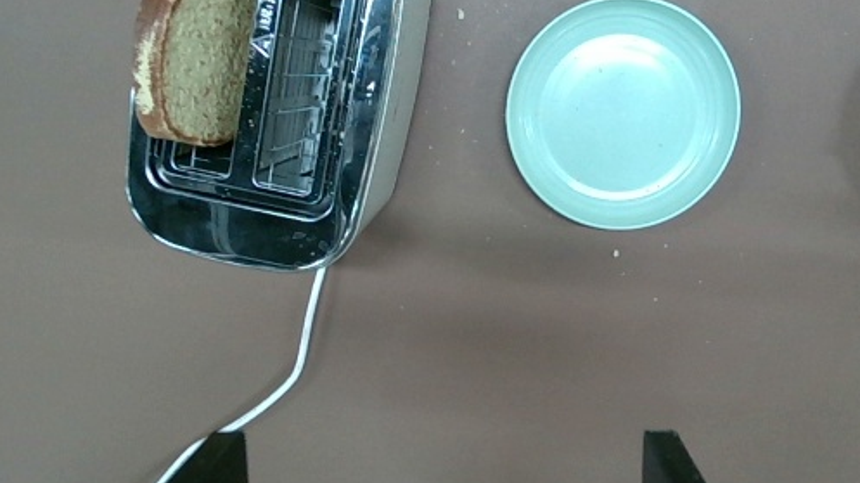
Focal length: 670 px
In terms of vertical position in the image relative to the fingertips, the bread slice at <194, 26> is further up.
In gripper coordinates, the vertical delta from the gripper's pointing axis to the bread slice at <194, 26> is 13.5 centimeters up.
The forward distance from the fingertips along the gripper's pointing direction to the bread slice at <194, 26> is 22.3 centimeters.
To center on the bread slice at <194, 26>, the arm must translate left.
